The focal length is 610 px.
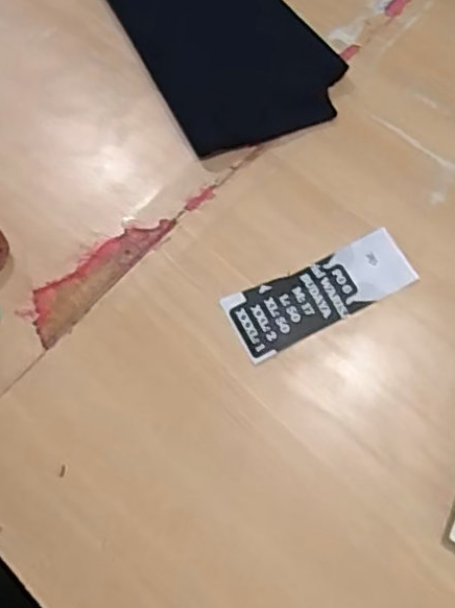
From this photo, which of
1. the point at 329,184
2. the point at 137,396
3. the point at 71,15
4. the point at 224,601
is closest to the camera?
the point at 224,601

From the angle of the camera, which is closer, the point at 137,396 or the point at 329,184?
the point at 137,396

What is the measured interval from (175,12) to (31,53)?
206 millimetres

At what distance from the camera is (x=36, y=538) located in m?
0.607

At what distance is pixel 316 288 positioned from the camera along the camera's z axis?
2.242ft

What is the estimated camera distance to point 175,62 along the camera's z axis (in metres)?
0.794

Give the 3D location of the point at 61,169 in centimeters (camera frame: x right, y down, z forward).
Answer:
(-20.3, -16.7, 73.1)

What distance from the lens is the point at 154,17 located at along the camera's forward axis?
31.35 inches

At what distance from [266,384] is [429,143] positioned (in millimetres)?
361

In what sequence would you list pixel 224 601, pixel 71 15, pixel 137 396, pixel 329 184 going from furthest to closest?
pixel 71 15, pixel 329 184, pixel 137 396, pixel 224 601

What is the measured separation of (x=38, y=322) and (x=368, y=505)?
376 mm

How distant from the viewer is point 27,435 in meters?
0.636

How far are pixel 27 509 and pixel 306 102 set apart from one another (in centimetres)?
54.7

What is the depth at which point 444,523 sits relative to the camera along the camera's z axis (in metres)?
0.615

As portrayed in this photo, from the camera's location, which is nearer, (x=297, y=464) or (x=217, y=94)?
(x=297, y=464)

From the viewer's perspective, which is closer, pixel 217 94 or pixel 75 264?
pixel 75 264

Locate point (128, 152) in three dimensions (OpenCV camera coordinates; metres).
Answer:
(-0.122, -0.191, 0.739)

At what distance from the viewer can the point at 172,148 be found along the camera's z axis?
0.744 metres

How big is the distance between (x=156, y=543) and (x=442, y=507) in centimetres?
26.7

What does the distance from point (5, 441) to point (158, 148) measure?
0.363 meters

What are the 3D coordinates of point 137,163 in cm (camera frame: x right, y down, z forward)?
(-11.1, -17.5, 73.4)

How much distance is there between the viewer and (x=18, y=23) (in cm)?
80.5

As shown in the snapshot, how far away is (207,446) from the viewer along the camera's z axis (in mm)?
640
